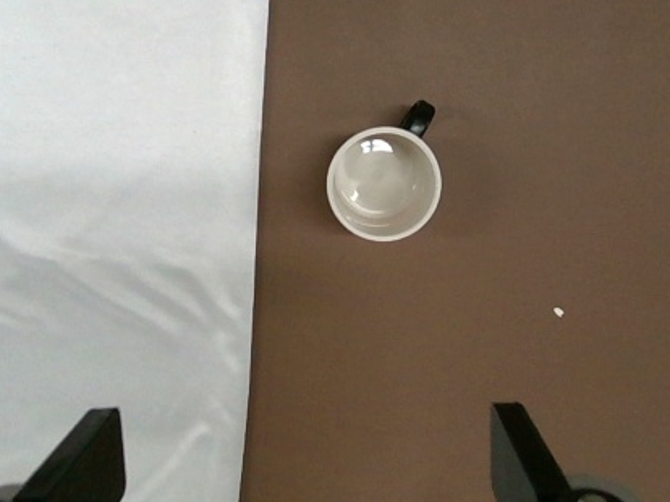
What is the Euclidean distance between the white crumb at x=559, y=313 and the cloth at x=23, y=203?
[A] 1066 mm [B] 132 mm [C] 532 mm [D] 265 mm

[C]

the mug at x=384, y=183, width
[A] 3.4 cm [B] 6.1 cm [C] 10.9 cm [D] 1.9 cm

[C]

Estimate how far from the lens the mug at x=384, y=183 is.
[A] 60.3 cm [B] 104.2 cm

[A]

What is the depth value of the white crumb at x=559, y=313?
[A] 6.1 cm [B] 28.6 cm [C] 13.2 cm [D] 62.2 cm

[D]

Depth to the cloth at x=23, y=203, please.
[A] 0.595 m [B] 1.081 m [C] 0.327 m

[A]

